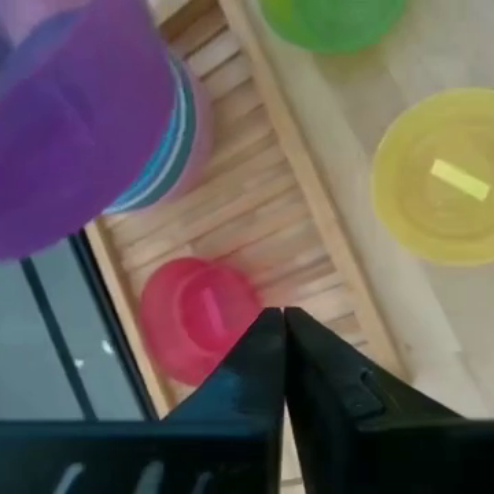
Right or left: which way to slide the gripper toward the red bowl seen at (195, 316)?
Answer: Left
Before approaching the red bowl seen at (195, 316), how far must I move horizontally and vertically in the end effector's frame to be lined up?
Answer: Left 2.6 in, then down 6.2 in
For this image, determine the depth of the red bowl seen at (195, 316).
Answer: ~17.6 in
